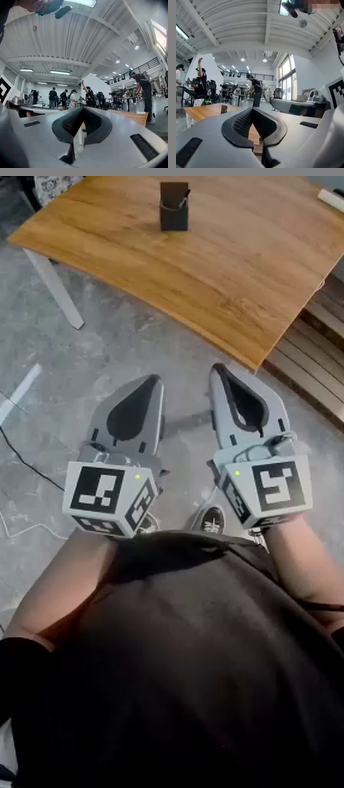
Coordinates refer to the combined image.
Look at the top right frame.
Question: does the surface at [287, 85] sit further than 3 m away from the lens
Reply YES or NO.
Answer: YES.

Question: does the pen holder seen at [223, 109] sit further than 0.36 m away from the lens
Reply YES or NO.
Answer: YES.

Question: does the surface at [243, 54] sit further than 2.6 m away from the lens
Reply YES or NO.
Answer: YES.

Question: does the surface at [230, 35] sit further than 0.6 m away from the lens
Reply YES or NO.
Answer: YES.

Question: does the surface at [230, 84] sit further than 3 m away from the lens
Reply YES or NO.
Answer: YES.

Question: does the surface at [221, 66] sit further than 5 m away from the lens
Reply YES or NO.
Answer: YES.

